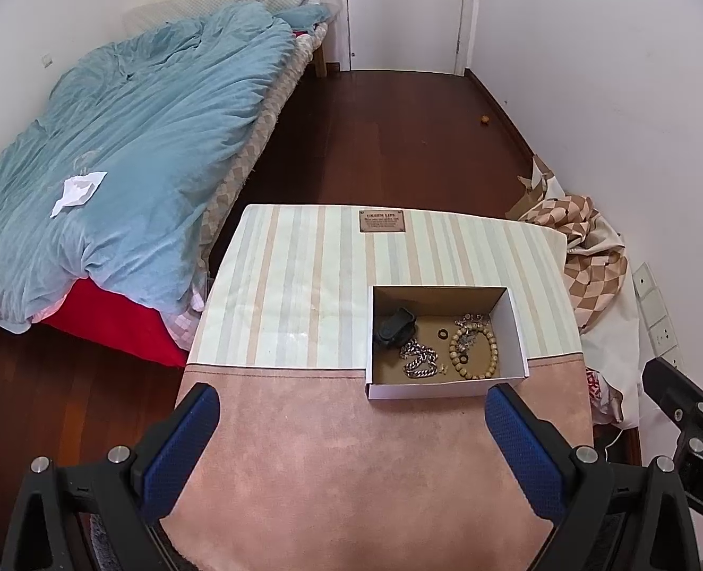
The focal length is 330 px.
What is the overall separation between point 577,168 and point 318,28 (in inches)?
59.23

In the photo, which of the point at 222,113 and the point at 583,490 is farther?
the point at 222,113

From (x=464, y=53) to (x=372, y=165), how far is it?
1.484 metres

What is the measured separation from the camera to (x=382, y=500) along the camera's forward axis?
0.309m

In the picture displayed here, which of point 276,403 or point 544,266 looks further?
point 544,266

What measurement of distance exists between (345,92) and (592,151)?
151.9 cm

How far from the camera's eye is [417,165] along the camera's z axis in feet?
4.428

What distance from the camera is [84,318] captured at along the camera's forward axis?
0.570 metres

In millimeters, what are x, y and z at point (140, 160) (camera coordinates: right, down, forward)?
(-355, -213, 438)

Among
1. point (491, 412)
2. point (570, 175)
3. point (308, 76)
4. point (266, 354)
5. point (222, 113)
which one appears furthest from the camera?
point (308, 76)

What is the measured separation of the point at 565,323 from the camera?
420 mm

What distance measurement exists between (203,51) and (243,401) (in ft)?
4.706

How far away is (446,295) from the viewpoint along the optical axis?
39.3cm

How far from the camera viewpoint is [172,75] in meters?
0.859

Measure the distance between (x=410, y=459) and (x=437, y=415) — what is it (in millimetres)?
64

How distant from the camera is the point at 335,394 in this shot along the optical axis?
383 millimetres

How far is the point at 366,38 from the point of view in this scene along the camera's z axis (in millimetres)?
1820

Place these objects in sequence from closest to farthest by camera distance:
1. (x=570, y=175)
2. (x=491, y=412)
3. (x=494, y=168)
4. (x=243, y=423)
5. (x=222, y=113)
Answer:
1. (x=491, y=412)
2. (x=243, y=423)
3. (x=222, y=113)
4. (x=570, y=175)
5. (x=494, y=168)

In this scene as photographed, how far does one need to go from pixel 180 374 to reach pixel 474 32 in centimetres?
261.0

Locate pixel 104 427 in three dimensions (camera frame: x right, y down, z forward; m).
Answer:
(-0.770, 0.440, 0.727)

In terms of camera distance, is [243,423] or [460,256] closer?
[243,423]

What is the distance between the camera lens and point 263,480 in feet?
1.060

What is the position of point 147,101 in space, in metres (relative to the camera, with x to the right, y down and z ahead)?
(-0.584, -0.532, 0.689)
